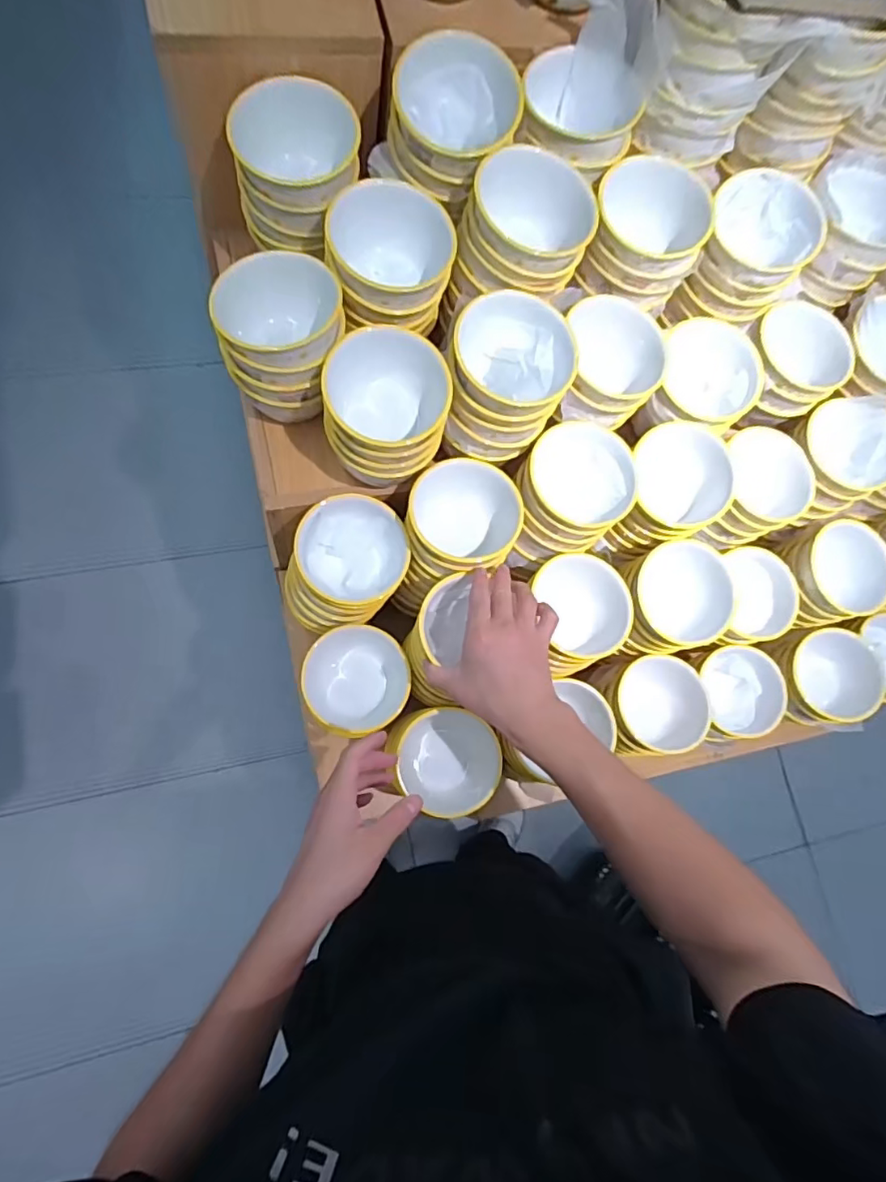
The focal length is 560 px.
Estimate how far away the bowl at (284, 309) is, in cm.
53.2
